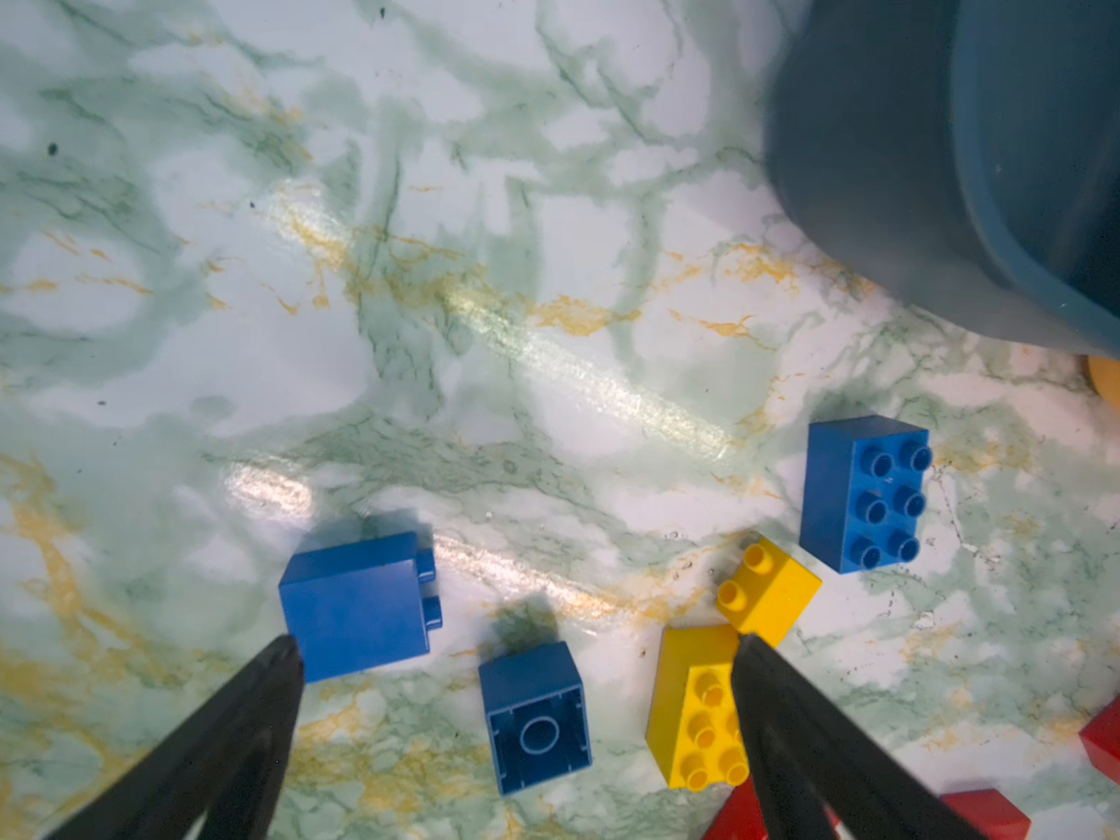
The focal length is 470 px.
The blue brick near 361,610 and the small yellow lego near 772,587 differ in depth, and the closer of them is the blue brick.
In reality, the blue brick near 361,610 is 0.041 m wide.
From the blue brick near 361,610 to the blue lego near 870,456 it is 0.173 m.
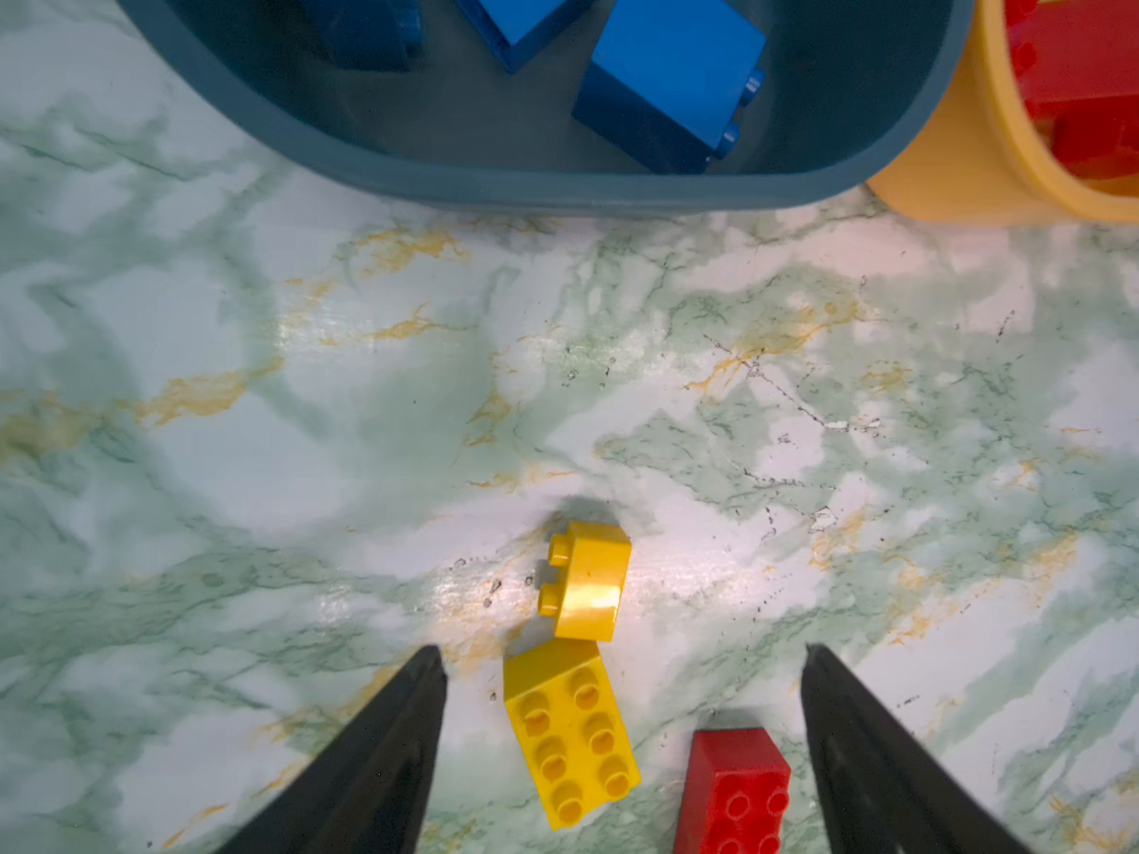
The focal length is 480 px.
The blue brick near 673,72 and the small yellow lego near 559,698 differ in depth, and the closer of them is the blue brick.
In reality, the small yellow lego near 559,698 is 0.032 m wide.
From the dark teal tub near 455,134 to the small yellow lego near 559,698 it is 0.164 m.
